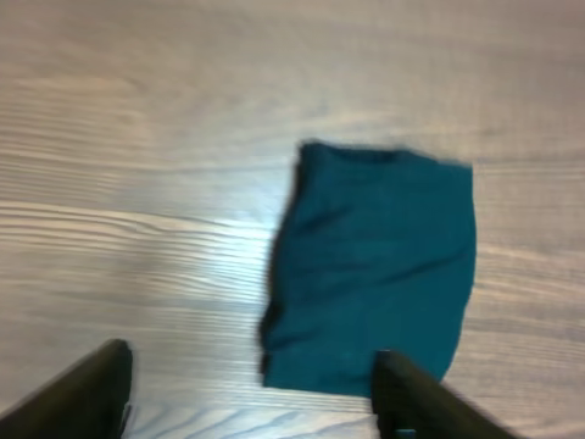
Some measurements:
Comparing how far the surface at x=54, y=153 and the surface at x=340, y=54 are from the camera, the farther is the surface at x=340, y=54.
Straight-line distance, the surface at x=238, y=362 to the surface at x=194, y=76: 27 cm.
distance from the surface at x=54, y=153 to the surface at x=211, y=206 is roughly 15 cm
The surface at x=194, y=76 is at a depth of 37 cm.
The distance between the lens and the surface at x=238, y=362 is 34 cm.
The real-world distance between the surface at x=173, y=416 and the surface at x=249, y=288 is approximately 13 cm.
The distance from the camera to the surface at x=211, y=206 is 36 cm.
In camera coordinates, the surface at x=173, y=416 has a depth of 33 cm.
